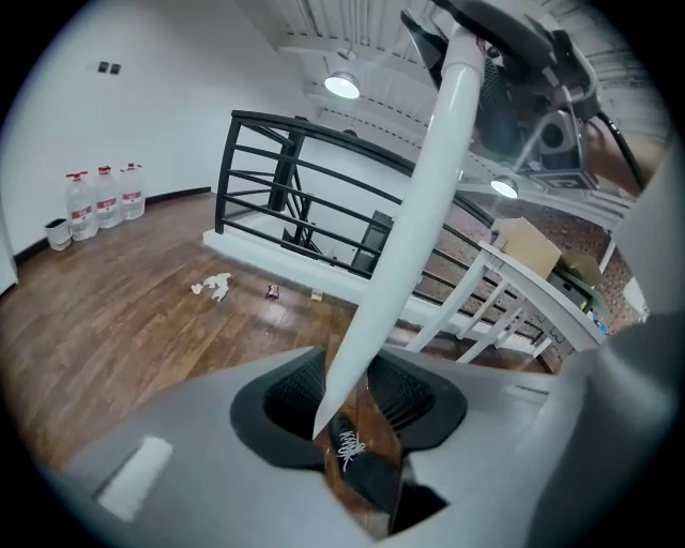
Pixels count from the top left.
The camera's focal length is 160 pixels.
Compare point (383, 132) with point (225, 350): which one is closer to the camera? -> point (225, 350)
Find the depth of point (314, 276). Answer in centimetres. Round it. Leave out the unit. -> 113
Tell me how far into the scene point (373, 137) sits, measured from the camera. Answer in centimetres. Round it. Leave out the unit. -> 468
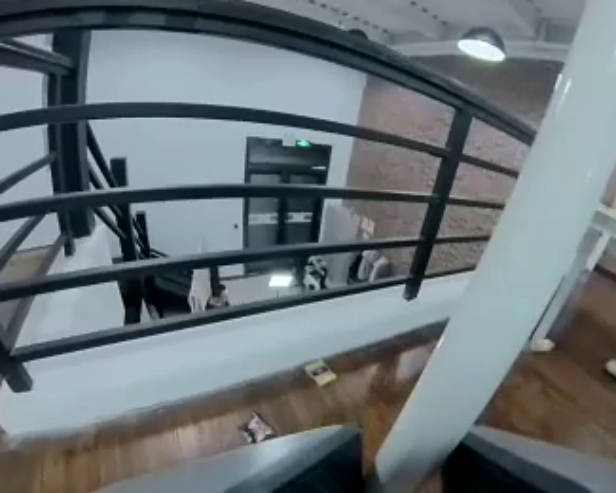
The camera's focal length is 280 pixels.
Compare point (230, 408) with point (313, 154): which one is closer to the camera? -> point (230, 408)
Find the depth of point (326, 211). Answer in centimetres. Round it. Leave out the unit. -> 771
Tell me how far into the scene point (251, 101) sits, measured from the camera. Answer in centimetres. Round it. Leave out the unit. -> 540
